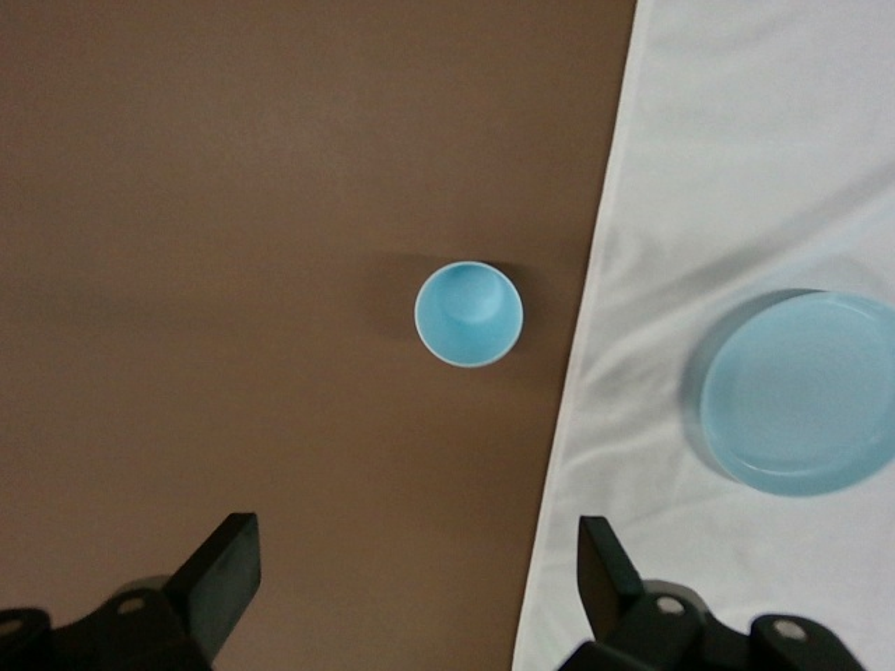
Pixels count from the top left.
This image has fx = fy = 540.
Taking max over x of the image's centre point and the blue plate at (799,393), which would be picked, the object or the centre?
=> The object.
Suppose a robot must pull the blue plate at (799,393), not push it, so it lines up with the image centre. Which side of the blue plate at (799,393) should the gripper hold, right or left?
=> Left.
